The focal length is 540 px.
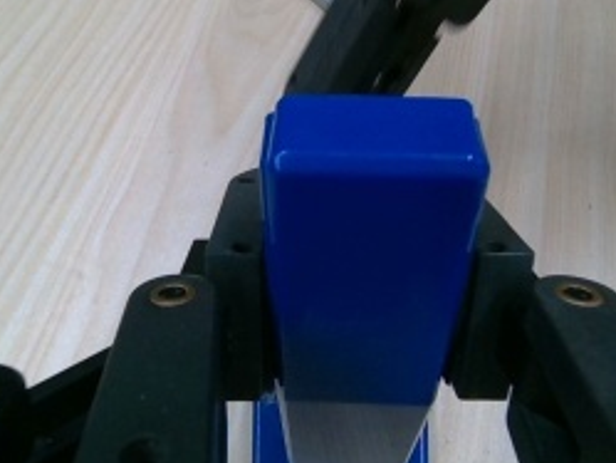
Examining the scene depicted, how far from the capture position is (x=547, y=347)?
0.067 meters

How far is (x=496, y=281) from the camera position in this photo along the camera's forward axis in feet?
0.247

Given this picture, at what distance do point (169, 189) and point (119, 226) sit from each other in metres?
0.024

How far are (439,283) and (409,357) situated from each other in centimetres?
1.6

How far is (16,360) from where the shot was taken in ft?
0.615

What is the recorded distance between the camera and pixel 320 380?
3.39 inches

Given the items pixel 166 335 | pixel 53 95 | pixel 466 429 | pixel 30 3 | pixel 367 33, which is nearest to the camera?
pixel 166 335

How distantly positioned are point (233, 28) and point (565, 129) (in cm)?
16.0

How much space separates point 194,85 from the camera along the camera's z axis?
0.804 ft

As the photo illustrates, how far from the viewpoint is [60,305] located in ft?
0.644

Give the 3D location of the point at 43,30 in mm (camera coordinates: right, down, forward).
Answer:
(-136, -103, 271)

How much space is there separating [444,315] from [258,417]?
4.01 inches

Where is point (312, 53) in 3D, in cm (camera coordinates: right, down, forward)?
(0.1, -4.6, 13.6)

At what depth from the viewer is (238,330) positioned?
0.258 feet

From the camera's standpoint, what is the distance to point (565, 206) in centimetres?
20.1

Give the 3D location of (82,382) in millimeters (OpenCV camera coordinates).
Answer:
(-29, 19, 70)

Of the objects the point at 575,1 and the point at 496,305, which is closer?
the point at 496,305

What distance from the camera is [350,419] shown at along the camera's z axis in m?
0.095

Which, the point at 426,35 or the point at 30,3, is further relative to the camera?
the point at 30,3

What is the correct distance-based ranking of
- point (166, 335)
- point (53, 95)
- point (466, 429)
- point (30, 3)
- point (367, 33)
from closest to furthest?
point (166, 335) < point (367, 33) < point (466, 429) < point (53, 95) < point (30, 3)

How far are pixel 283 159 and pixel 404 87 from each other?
82mm

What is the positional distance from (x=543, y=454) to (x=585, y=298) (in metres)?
0.021

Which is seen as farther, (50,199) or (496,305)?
(50,199)
